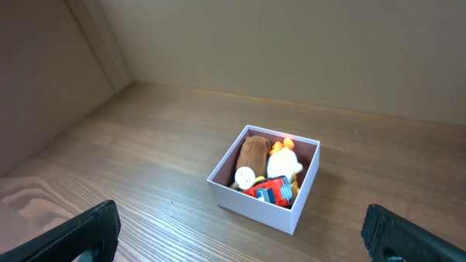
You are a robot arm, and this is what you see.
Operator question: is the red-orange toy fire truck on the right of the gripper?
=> Yes.
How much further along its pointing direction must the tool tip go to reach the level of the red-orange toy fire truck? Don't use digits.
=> Thirty-two centimetres.
